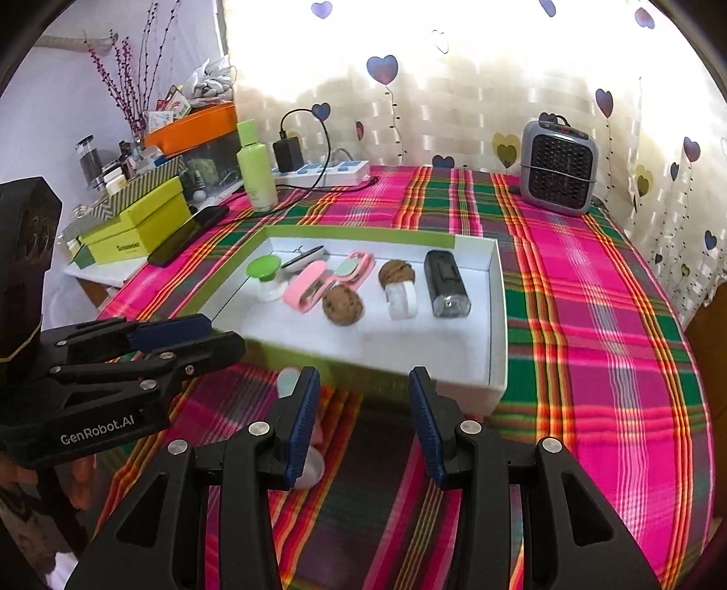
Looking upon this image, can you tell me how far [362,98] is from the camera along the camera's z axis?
45.0 centimetres

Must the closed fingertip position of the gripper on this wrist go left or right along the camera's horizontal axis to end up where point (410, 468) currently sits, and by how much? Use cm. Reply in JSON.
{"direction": "right", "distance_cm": 2.6}

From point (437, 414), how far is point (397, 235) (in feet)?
0.625

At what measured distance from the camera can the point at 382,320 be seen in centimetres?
21.5

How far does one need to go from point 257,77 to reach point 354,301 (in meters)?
0.625

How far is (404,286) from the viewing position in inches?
7.81

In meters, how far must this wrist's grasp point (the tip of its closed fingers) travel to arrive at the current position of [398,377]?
0.022

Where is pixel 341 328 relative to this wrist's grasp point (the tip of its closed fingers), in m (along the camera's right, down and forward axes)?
(-0.016, -0.018, 0.084)

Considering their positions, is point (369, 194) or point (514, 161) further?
point (514, 161)

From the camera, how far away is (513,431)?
0.444 ft

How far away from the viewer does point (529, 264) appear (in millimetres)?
240

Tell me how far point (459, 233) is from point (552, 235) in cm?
12.7

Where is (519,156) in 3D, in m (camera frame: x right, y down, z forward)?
(0.306, -0.287, 0.424)

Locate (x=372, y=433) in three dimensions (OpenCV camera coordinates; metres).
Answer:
(0.006, 0.075, 0.152)

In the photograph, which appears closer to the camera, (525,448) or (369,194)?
(525,448)

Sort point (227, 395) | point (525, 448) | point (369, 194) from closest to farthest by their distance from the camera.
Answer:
point (525, 448)
point (227, 395)
point (369, 194)

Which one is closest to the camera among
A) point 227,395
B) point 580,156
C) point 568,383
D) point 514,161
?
point 568,383

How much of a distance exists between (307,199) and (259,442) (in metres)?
0.416

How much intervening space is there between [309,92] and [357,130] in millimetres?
148

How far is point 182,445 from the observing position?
0.060 metres

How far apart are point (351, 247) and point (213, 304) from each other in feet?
0.469

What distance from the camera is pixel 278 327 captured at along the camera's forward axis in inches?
8.74

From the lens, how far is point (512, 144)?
42.1 centimetres

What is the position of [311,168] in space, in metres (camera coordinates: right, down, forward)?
(-0.095, -0.258, 0.479)

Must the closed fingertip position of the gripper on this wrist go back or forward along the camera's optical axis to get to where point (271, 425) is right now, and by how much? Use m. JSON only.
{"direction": "back", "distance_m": 0.054}

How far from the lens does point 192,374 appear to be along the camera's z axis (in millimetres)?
113

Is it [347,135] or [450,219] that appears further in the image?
[347,135]
